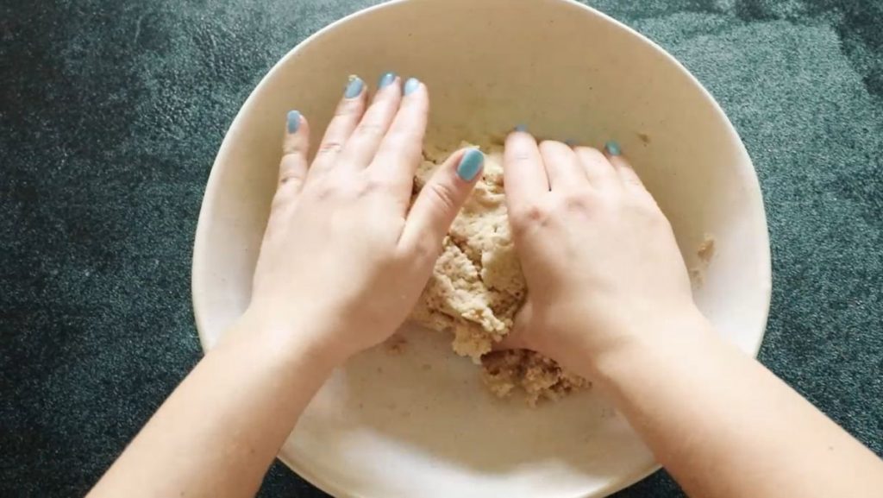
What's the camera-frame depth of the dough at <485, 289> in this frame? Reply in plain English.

About 74.0 centimeters from the camera.

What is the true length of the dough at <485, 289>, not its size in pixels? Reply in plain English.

About 16.5 centimeters, I think.

